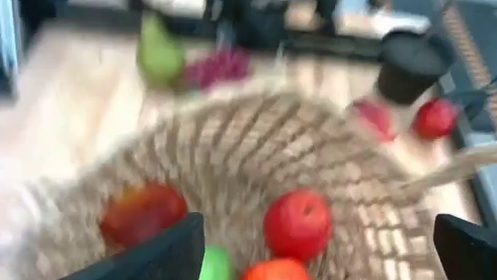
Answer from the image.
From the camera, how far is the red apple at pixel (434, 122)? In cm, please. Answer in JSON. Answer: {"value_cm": 53.3}
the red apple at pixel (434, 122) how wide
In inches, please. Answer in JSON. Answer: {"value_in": 2.6}
